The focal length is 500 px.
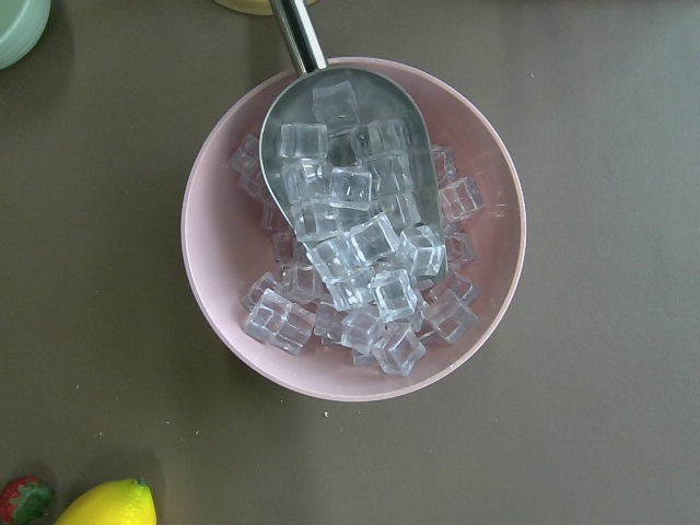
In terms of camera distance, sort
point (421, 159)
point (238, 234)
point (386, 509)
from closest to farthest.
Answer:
1. point (421, 159)
2. point (238, 234)
3. point (386, 509)

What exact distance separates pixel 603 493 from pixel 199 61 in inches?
17.96

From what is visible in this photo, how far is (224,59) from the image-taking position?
0.393 meters

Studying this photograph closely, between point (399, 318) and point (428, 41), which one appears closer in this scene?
point (399, 318)

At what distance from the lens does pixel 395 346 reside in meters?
0.305

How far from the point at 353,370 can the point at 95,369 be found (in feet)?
0.672

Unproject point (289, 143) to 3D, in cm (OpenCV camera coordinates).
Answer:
(-3.6, -6.9, 29.9)

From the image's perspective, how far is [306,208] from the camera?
30.2 centimetres

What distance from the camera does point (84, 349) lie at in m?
0.385

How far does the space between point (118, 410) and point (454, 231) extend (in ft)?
0.934

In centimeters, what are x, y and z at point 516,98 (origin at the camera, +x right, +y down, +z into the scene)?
(13.0, -12.6, 39.3)

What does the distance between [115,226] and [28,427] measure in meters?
0.166

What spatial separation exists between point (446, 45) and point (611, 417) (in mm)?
315

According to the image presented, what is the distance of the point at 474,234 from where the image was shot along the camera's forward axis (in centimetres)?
34.8

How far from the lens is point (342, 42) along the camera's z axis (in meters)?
0.394

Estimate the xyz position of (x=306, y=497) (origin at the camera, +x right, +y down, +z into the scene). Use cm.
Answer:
(-3.3, 18.0, 38.4)

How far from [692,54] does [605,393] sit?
10.81 inches

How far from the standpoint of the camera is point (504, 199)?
30.8 centimetres

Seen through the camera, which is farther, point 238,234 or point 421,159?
point 238,234

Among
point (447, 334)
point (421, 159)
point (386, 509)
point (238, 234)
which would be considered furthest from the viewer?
point (386, 509)

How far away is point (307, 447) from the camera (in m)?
0.385

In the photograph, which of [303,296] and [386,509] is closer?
[303,296]

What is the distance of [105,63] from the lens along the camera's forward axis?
391 millimetres
